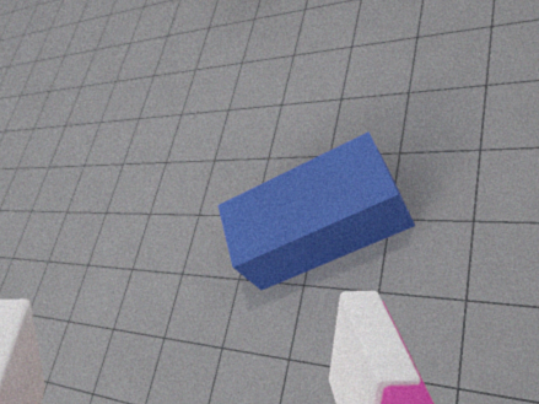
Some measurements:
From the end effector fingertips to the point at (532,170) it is 0.221 m.
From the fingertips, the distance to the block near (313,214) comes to 0.169 m.
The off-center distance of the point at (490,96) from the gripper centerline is 0.159 m to the right.
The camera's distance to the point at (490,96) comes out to 0.303 m.
